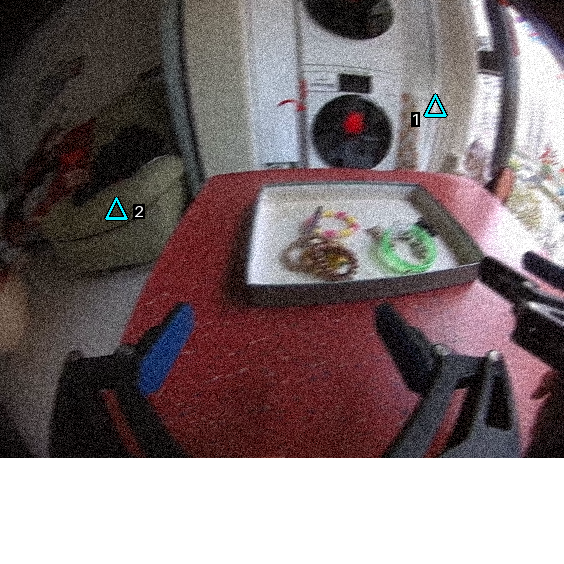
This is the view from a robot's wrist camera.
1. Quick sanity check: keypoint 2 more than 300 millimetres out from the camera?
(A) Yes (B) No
(A)
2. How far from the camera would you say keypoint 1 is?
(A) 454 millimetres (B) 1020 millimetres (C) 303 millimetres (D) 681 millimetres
(B)
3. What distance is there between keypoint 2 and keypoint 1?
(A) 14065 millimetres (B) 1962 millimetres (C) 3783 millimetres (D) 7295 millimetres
(B)
